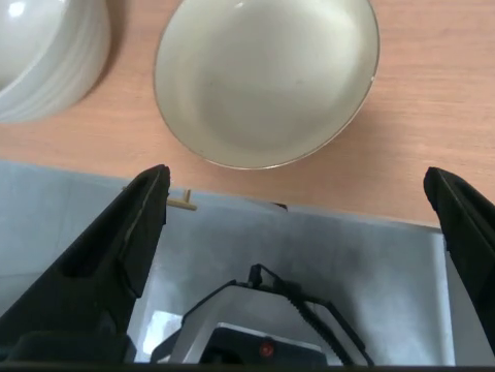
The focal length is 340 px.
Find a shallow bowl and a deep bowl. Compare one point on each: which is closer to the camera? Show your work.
Shallow bowl: at (266, 76), depth ≈ 24.2 cm
Deep bowl: at (24, 52), depth ≈ 28.2 cm
Compare the depths: 24.2 < 28.2
Closer: shallow bowl
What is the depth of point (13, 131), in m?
0.292
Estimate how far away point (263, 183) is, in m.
0.224
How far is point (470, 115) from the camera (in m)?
0.205
